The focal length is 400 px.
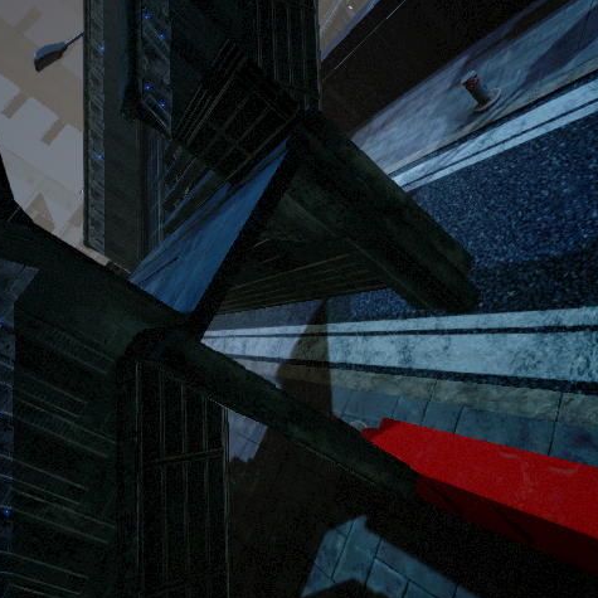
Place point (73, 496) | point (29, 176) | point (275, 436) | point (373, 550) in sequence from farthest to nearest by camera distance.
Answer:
point (29, 176) > point (275, 436) > point (373, 550) > point (73, 496)

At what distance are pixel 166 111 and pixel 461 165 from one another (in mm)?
5332

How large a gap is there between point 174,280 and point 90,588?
1882mm

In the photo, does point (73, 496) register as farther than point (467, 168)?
No

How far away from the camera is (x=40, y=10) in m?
59.8

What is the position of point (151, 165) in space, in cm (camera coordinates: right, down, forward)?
(-228, -205, 603)

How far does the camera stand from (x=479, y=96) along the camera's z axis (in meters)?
6.97

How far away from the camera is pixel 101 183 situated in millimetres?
6488

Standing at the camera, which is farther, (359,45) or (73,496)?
(359,45)

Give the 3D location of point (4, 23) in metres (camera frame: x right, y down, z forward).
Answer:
(-44.85, -41.87, 57.72)

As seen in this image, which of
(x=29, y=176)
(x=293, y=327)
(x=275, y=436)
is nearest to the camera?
(x=275, y=436)

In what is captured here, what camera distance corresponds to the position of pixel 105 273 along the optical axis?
1544 mm

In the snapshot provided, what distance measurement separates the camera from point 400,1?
8.90 metres

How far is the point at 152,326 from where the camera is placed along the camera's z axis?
2.21 meters

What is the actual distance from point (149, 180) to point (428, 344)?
4.76 m

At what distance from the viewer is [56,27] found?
60752 mm

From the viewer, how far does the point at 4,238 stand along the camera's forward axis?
63.9 inches

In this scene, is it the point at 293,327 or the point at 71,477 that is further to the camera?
the point at 293,327

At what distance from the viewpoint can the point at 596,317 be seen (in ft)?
12.2

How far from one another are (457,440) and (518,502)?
552 millimetres

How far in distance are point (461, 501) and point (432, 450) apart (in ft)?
1.47

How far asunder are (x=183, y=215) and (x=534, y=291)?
3693 mm

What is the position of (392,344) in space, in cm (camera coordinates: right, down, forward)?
(122, 61, 551)
